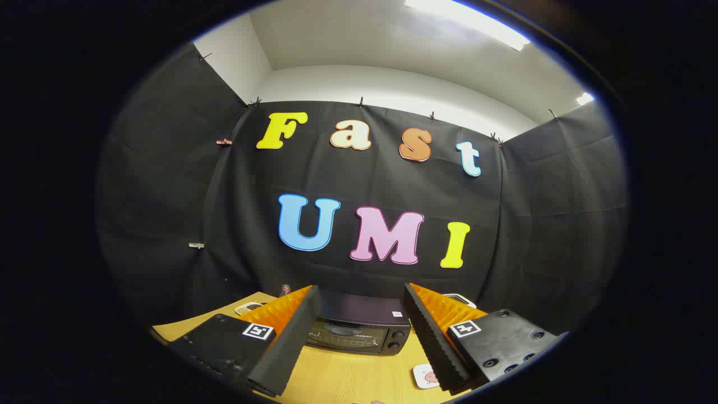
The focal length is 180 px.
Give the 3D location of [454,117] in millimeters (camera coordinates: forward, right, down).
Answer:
(1209, 748, -873)

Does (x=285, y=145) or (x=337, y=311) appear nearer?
(x=337, y=311)

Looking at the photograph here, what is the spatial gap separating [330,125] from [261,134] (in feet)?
1.552

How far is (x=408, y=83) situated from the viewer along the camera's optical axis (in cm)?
129.3

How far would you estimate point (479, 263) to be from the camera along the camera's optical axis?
918 millimetres

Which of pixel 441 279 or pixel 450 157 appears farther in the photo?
pixel 450 157

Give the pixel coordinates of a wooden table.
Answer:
(348, 376)

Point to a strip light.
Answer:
[468,22]

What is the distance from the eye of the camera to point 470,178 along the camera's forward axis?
3.387 feet

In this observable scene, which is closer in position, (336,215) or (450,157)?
(336,215)

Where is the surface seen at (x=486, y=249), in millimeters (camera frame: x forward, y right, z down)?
(940, 757, 285)

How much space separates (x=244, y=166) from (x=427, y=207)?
110.4 cm

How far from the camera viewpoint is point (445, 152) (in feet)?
3.474

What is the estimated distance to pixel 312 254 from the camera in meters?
0.852

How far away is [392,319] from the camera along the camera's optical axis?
449 millimetres

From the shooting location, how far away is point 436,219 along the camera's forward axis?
3.119ft

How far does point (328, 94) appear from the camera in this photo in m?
1.190

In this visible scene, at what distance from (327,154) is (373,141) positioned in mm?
290

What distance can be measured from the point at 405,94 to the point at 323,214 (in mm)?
1321

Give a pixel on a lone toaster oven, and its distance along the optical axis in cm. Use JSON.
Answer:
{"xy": [359, 329], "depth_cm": 39.7}
